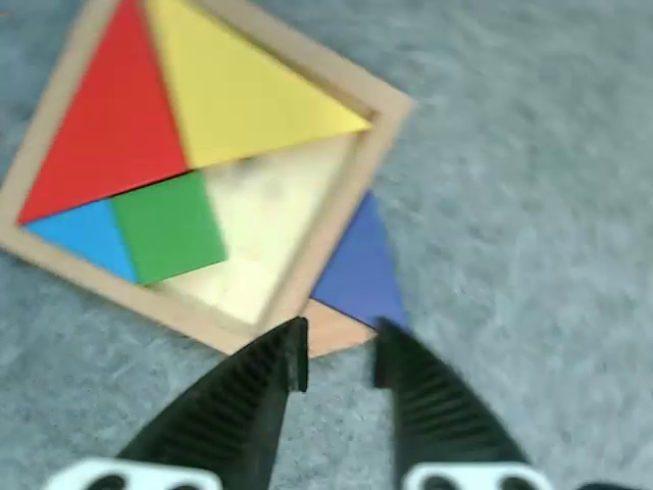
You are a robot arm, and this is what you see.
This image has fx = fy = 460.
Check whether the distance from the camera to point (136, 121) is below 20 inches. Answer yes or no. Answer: Yes.
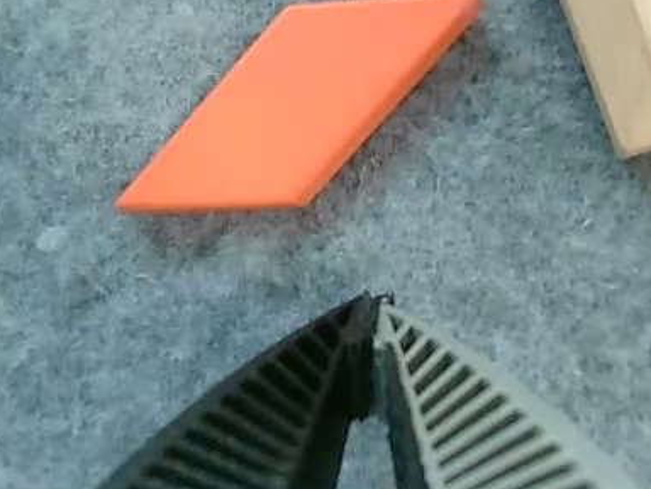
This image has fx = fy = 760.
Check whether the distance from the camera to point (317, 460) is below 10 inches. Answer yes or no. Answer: Yes.
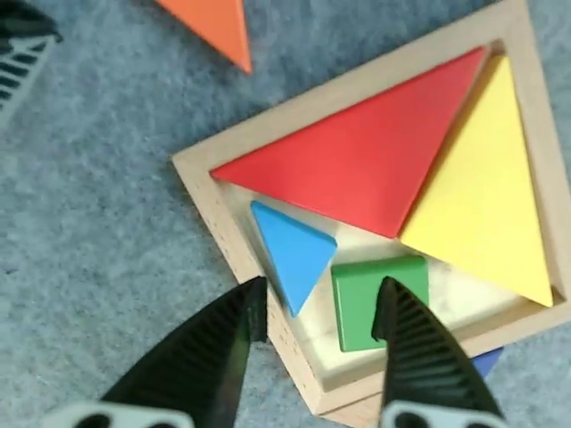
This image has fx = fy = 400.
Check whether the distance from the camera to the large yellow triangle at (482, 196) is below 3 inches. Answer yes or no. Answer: No.
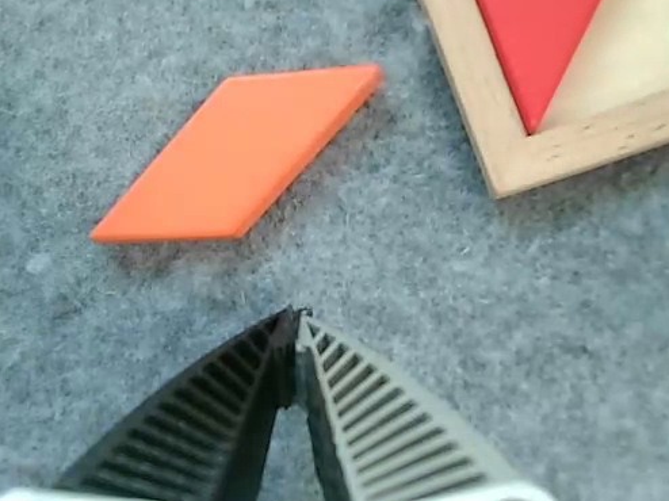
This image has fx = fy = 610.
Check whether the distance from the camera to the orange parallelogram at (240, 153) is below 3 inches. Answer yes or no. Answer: No.
